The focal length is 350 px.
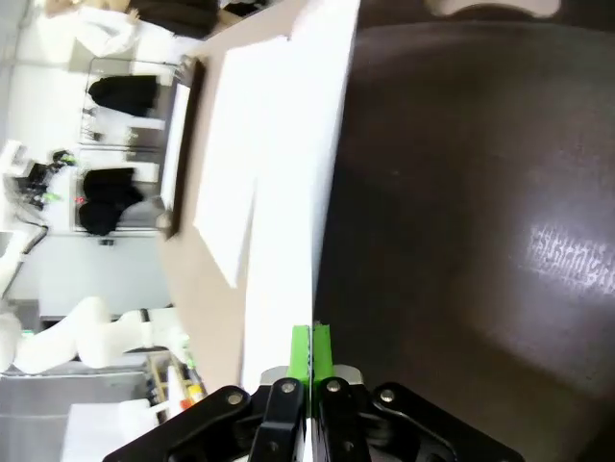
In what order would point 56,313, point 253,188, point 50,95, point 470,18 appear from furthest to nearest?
point 56,313 → point 50,95 → point 253,188 → point 470,18

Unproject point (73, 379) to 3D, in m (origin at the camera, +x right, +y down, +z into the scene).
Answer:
(-3.213, 1.888, 3.666)

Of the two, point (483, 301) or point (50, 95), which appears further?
point (50, 95)

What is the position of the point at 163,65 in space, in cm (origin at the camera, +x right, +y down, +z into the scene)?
(-181.6, -218.2, 367.6)

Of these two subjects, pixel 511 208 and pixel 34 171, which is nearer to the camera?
pixel 511 208

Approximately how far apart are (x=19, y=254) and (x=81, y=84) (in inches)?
160.25

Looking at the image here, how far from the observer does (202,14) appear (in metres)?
1.781

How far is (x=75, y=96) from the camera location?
349.1 cm

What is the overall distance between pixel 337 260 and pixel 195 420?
168mm

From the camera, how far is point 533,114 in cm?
12.3

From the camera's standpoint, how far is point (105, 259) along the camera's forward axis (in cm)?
445.2

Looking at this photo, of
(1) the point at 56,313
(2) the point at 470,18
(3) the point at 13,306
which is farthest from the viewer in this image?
(1) the point at 56,313

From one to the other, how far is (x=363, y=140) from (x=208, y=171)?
37.3cm

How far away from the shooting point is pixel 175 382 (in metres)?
1.243

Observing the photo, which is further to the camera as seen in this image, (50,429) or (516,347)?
(50,429)

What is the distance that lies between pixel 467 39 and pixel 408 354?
0.577ft

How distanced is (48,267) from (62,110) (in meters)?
2.229

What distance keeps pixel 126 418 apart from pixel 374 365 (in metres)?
1.506

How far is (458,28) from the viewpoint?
0.151 meters

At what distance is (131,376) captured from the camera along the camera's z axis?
4.376m

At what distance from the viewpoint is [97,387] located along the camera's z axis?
3793 millimetres

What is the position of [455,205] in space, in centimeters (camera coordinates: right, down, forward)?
(7.3, -1.8, 16.1)

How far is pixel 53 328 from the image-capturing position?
2.654 feet
